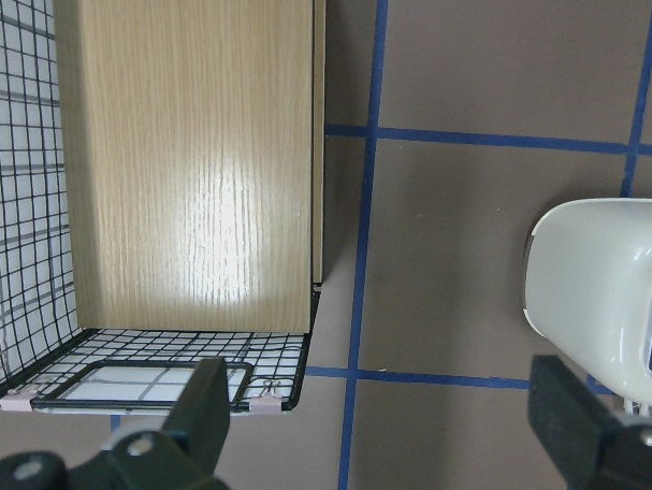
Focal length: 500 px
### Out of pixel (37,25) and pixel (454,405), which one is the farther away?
Pixel (454,405).

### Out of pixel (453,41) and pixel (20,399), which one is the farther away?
Pixel (453,41).

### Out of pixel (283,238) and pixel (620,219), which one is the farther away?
Pixel (283,238).

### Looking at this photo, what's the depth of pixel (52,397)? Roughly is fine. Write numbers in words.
Thirty-two centimetres.

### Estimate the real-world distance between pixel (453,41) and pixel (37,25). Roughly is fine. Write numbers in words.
Thirty-five centimetres.

